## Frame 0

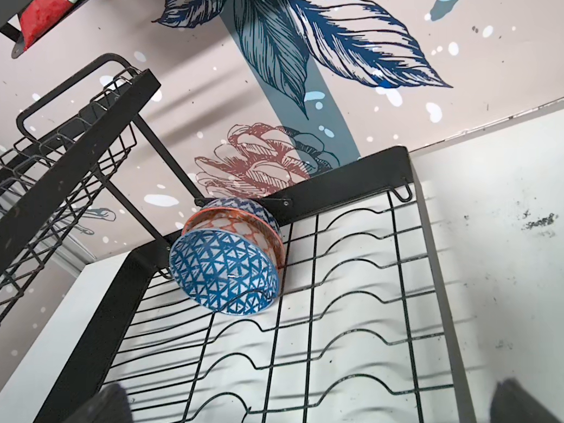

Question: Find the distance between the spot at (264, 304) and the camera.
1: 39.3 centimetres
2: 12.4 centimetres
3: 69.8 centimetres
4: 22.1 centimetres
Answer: 1: 39.3 centimetres

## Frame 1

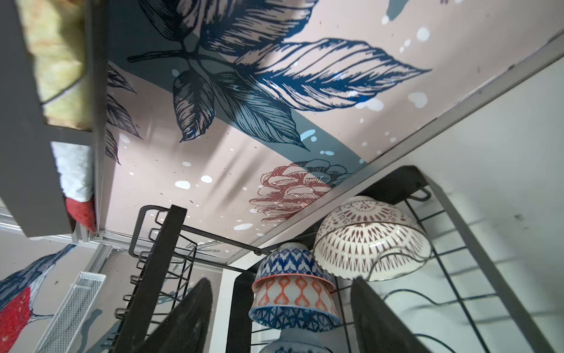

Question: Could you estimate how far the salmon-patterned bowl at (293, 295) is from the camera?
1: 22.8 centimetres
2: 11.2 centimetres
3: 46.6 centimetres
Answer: 1: 22.8 centimetres

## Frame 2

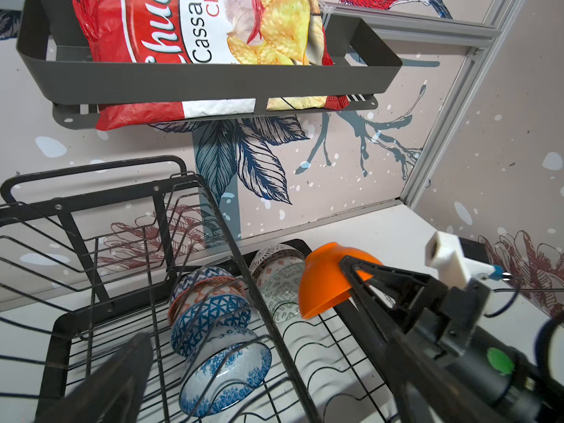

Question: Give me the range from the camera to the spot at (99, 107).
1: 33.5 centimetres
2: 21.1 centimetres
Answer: 2: 21.1 centimetres

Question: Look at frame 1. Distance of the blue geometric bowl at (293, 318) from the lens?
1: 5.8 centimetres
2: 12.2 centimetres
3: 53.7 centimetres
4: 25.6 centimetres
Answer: 4: 25.6 centimetres

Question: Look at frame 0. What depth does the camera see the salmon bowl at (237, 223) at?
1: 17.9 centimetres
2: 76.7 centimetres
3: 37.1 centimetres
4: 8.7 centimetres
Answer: 3: 37.1 centimetres

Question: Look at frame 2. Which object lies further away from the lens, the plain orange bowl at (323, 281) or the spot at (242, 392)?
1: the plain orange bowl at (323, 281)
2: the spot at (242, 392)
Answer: 2: the spot at (242, 392)

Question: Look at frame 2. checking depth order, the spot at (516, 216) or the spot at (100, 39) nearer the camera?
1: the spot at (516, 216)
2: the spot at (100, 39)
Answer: 2: the spot at (100, 39)

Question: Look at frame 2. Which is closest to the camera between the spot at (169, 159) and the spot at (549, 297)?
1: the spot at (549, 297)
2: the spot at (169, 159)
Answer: 2: the spot at (169, 159)

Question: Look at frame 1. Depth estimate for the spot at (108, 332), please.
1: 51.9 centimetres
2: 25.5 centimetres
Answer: 1: 51.9 centimetres

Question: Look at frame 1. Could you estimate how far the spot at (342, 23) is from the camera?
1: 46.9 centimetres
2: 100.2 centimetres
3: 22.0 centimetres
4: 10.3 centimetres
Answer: 3: 22.0 centimetres

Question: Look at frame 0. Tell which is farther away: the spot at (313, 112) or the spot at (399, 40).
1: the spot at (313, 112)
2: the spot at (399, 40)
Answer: 1: the spot at (313, 112)

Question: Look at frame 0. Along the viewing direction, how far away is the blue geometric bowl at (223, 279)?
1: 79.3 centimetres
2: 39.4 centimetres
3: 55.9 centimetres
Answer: 2: 39.4 centimetres

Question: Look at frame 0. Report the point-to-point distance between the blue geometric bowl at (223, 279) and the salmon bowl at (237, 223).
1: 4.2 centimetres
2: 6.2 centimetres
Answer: 2: 6.2 centimetres

